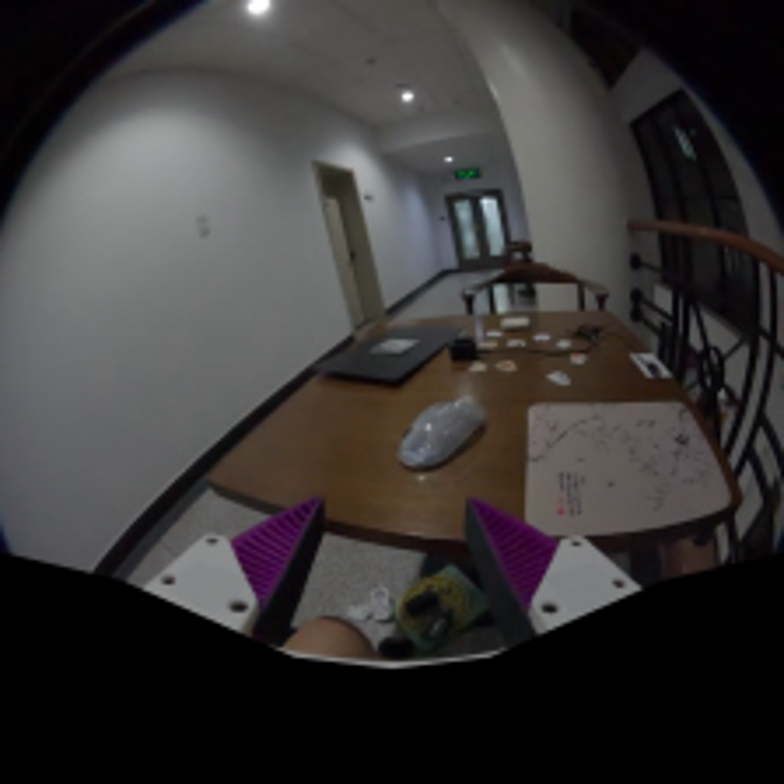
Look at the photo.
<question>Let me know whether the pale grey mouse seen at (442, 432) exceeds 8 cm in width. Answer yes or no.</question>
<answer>no</answer>
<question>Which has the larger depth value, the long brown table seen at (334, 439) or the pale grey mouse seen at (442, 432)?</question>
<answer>The more distant is the long brown table.</answer>
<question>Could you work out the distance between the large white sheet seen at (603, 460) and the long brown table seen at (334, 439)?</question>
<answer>It's about 24.9 cm.</answer>
